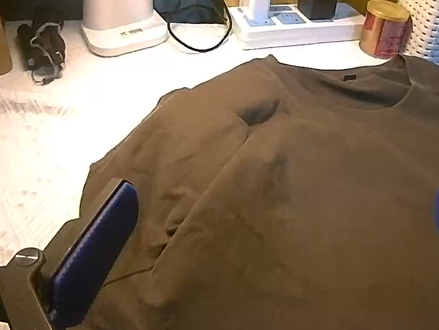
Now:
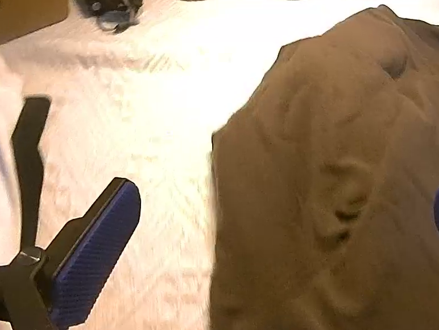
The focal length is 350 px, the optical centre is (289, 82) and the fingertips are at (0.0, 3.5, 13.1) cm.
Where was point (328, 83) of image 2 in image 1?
[176, 129]
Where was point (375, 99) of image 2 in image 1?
[216, 143]
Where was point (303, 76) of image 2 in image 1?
[158, 123]
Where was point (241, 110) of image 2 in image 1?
[114, 147]
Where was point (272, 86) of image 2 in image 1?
[136, 130]
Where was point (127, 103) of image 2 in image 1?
[40, 141]
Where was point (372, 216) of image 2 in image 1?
[185, 234]
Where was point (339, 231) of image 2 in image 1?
[161, 244]
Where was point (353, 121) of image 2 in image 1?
[189, 160]
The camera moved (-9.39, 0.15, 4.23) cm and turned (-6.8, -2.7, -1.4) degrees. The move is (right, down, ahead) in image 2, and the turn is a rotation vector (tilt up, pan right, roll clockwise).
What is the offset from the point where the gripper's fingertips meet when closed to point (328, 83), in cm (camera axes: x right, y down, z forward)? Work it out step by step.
In image 1: (176, 129)
Lens distortion: small
Corrected for the turn = (176, 129) rotated by (6.8, 2.7, 1.4) degrees = (194, 84)
Shift in x = 194 - 328 = -134 px
Pixels from centre = 194 - 289 = -95 px
Depth = (focal length · move right - pixels from centre · move ahead) / shift = (350 · (-9.39) - (-95) · 4.23) / (-134) = (-3286.5 - (-401.85)) / (-134) = -2884.65 / (-134) = 21.5 cm
Right of the camera = (x - centre x) · depth / focal length = (328 - 289) · 21.5 / 350 = 2.4 cm
Down from the camera = (y - centre y) · depth / focal length = (83 - 82) · 21.5 / 350 = 0.1 cm
From the fingertips = (right, down, depth) - fingertips = (2.4, 0.1, 21.5) - (0.0, 3.5, 13.1) = (2.4, -3.4, 8.4) cm
Would the fingertips close on that exact spot? no
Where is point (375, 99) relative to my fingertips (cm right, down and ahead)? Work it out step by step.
In image 1: (216, 143)
Lens distortion: small
Corrected for the turn = (216, 143) rotated by (6.8, 2.7, 1.4) degrees = (233, 99)
Shift in x = 233 - 375 = -142 px
Pixels from centre = 233 - 289 = -56 px
Depth = (focal length · move right - pixels from centre · move ahead) / shift = (350 · (-9.39) - (-56) · 4.23) / (-142) = (-3286.5 - (-236.88)) / (-142) = -3049.62 / (-142) = 21.5 cm
Right of the camera = (x - centre x) · depth / focal length = (375 - 289) · 21.5 / 350 = 5.3 cm
Down from the camera = (y - centre y) · depth / focal length = (99 - 82) · 21.5 / 350 = 1.0 cm
From the fingertips = (right, down, depth) - fingertips = (5.3, 1.0, 21.5) - (0.0, 3.5, 13.1) = (5.3, -2.5, 8.4) cm
Would the fingertips close on that exact spot? no
